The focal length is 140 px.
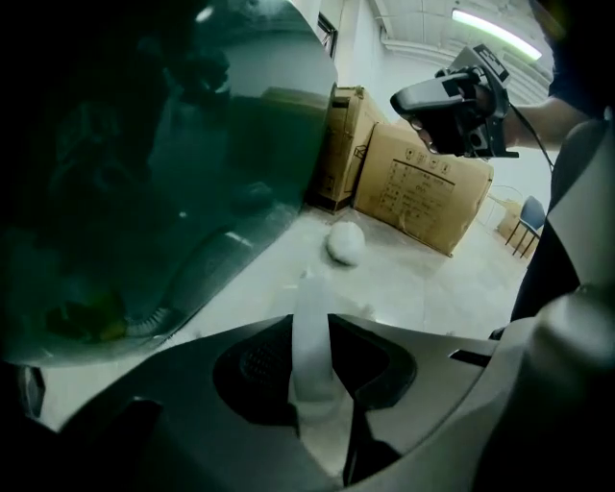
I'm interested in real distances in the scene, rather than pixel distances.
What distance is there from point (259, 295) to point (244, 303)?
38 mm

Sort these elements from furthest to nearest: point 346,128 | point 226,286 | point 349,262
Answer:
point 346,128, point 349,262, point 226,286

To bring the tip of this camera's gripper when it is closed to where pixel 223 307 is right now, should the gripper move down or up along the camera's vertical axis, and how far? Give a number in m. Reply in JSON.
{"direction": "down", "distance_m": 0.081}

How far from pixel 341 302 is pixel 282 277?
0.160 m

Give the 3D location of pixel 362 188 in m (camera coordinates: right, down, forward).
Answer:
(0.272, -0.288, 0.678)

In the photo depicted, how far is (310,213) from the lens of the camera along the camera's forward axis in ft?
2.156

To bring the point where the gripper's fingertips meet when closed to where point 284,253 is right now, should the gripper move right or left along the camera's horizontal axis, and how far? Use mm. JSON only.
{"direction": "left", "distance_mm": 80}

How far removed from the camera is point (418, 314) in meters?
0.307

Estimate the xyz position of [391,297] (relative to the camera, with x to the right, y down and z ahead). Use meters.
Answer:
(0.222, 0.138, 0.347)

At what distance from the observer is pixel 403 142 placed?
0.463m

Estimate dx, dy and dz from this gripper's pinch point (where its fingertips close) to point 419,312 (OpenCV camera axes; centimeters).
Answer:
(28.7, 12.5, 20.2)

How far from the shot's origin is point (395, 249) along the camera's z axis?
52.4 cm

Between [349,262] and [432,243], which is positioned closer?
[349,262]

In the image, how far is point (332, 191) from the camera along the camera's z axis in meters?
0.632

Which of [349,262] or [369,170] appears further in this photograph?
[369,170]

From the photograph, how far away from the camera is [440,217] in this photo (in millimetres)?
490

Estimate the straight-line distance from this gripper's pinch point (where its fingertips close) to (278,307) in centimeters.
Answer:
21.8

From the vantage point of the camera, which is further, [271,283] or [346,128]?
[346,128]

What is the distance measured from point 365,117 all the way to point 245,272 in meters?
0.688

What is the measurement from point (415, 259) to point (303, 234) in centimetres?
44.5

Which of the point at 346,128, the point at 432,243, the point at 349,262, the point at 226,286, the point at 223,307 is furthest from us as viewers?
the point at 432,243

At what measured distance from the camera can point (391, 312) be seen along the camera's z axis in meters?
0.311

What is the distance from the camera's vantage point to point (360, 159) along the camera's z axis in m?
0.585

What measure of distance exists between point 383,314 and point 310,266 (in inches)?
8.91

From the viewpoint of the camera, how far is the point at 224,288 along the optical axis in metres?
0.308

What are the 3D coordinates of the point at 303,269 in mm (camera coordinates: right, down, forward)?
(-15, 65, 393)

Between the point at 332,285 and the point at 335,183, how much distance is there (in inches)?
17.84
